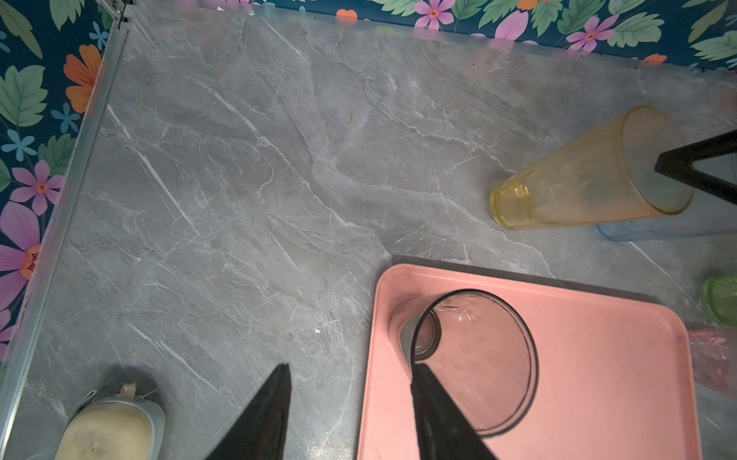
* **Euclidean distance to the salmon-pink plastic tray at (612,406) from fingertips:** 0.381 meters.
